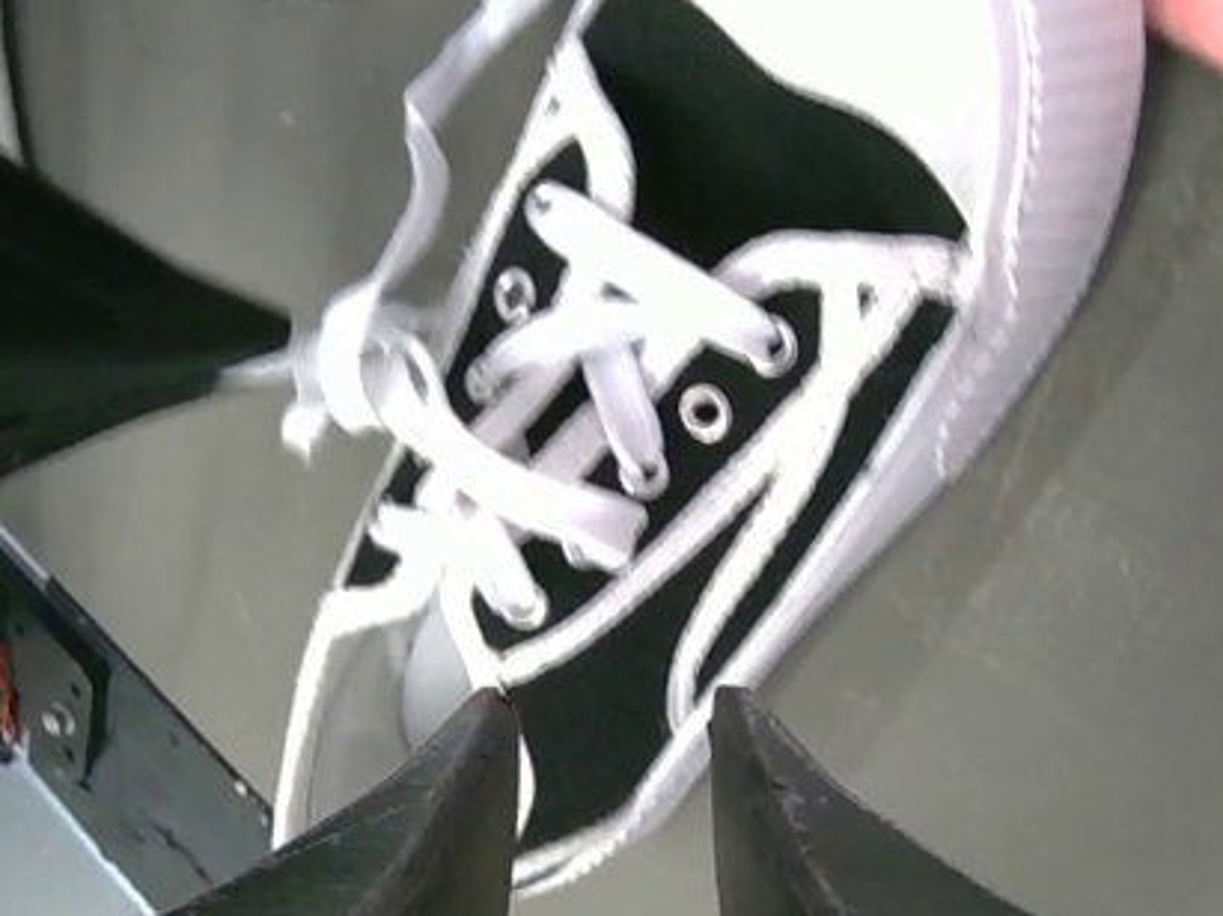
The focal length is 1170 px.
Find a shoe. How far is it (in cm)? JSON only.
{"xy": [793, 245], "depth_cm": 17.9}
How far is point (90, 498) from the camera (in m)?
0.430
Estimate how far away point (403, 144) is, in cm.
27.9
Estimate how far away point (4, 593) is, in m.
0.478
